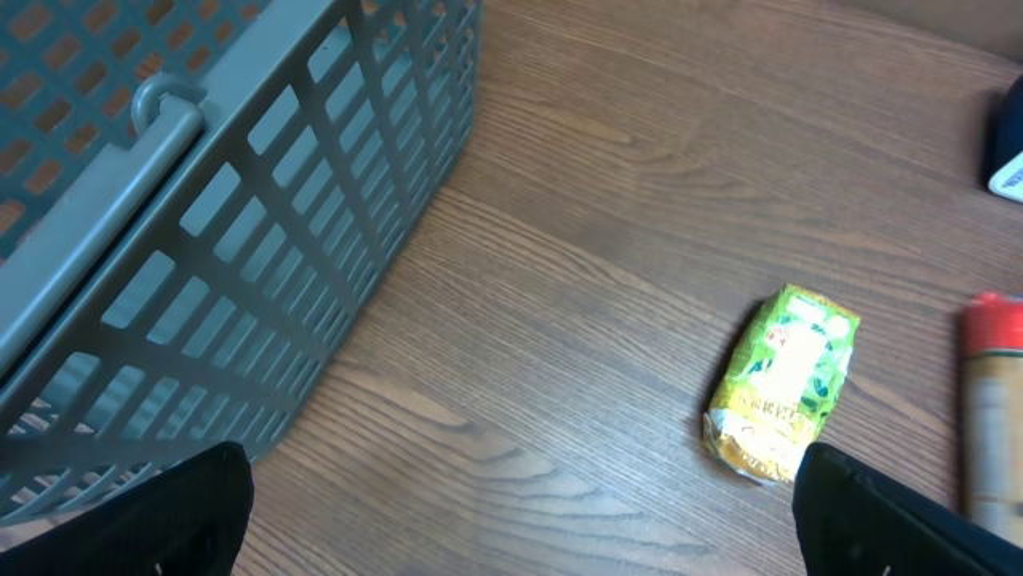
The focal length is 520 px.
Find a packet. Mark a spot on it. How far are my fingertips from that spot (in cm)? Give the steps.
Where the fingertips would meet: pixel (509, 473), depth ≈ 9.5 cm
Packet: pixel (776, 397), depth ≈ 34.6 cm
Ahead = object depth - fingertip depth = 34.6 - 9.5 = 25.1 cm
Right of the fingertips ≈ 17.6 cm
Down from the fingertips ≈ 3.9 cm
Total distance = √(ahead² + right² + down²) = √(25.1² + 17.6² + 3.9²) = 30.9 cm
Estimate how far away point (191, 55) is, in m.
0.372
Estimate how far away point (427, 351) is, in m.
0.392
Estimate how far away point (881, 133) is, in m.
0.466
